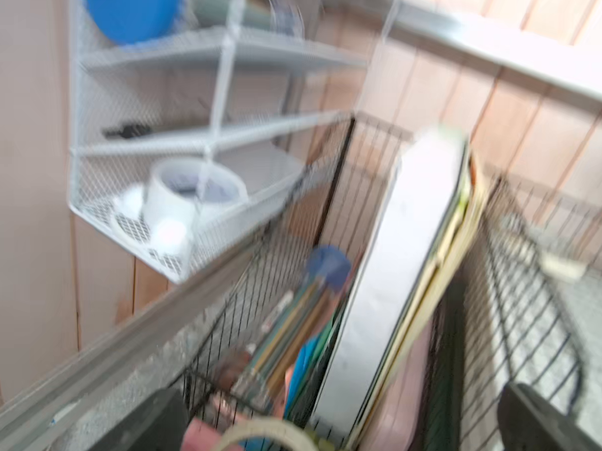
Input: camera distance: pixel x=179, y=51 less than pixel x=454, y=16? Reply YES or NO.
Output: YES
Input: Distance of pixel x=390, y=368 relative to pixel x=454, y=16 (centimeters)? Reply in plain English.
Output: Somewhere around 40.7 centimetres.
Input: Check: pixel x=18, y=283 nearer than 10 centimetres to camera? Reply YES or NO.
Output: NO
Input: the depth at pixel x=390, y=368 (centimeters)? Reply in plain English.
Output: About 27.1 centimetres.
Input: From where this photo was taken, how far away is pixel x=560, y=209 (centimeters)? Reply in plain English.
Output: 43.3 centimetres.
